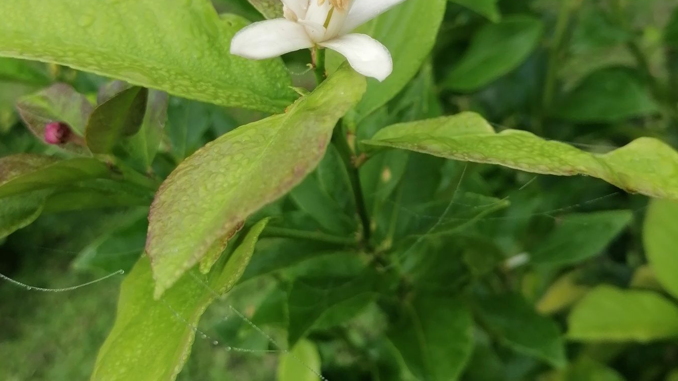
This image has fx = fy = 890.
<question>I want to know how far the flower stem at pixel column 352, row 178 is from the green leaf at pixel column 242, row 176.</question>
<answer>approx. 5.4 centimetres</answer>
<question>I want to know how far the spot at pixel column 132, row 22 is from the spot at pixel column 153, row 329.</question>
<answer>approx. 5.7 centimetres</answer>
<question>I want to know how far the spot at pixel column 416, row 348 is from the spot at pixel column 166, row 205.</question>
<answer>approx. 11.1 centimetres</answer>
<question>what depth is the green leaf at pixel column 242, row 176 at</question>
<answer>approx. 14.0 centimetres</answer>
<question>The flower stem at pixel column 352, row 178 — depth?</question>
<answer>approx. 19.0 centimetres</answer>
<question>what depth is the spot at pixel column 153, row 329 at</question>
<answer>approx. 16.2 centimetres</answer>
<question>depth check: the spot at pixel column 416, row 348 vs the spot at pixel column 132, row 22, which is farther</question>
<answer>the spot at pixel column 416, row 348</answer>
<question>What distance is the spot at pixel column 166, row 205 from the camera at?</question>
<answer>approx. 14.1 centimetres</answer>
